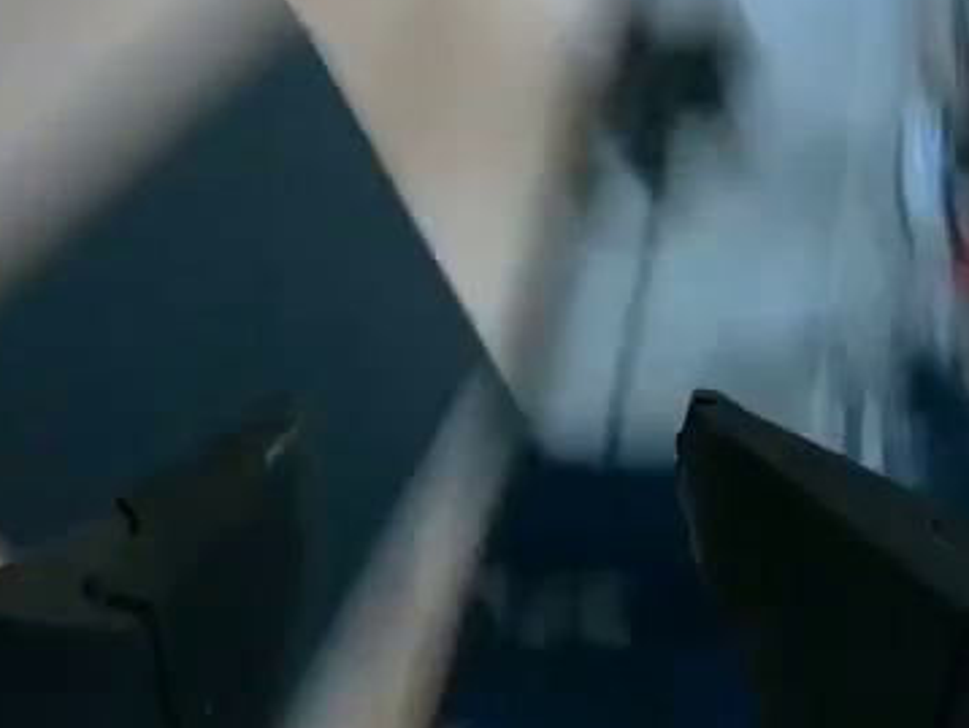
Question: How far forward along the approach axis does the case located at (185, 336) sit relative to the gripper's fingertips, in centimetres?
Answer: About 5.4 centimetres.

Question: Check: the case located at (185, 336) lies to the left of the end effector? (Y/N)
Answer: Y.

